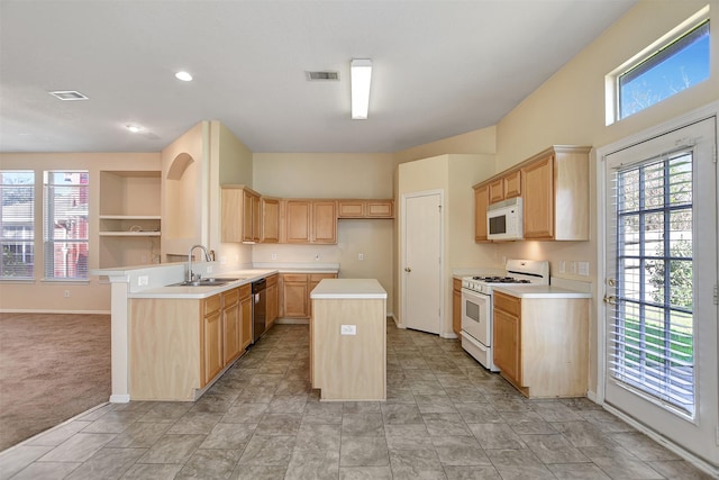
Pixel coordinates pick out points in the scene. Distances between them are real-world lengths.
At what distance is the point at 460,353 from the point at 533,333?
1.31 metres

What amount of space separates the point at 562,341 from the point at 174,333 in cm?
340

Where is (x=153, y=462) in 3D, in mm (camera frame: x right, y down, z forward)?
(-1264, 1364, 1938)

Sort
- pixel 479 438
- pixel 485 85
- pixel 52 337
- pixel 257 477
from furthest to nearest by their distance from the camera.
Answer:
pixel 52 337
pixel 485 85
pixel 479 438
pixel 257 477

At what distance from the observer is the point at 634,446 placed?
2.08 meters

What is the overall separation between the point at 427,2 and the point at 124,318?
3.52 meters

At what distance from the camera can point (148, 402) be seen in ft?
8.89

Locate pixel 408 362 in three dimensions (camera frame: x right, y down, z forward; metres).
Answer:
(0.56, 1.40, 3.60)

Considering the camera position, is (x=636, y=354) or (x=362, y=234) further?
(x=362, y=234)

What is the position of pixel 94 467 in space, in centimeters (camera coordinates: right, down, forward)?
(-160, 137, 191)

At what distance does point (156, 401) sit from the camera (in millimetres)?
2727

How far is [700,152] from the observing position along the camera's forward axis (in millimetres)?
1887

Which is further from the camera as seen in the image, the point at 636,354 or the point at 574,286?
the point at 574,286

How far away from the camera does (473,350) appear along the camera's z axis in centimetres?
370

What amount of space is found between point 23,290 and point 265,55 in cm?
684

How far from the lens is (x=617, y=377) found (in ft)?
8.09

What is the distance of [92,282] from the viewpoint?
602cm

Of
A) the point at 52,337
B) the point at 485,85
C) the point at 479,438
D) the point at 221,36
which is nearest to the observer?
the point at 479,438

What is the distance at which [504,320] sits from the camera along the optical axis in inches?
121

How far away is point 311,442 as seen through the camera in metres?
2.14

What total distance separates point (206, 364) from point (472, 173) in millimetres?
4100

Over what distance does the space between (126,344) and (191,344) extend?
0.56 m

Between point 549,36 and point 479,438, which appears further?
point 549,36
